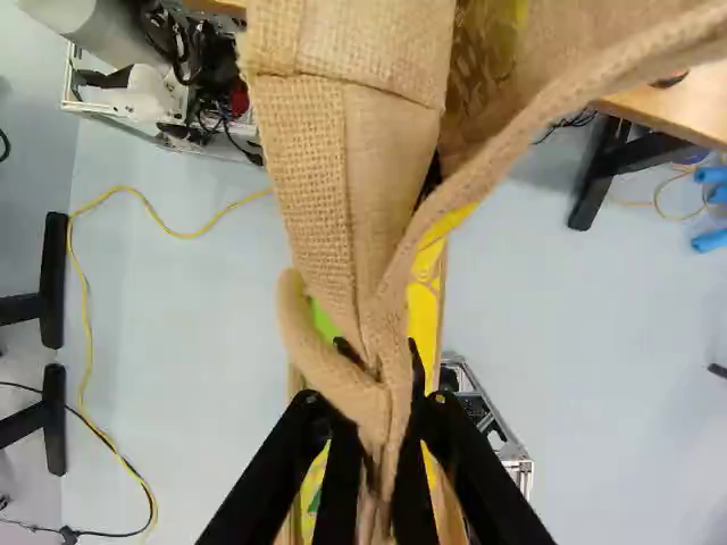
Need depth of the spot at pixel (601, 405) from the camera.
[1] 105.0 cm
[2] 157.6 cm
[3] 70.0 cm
[1] 105.0 cm

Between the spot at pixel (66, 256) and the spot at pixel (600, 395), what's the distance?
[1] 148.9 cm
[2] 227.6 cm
[2] 227.6 cm

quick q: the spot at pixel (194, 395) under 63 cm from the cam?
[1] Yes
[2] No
[2] No

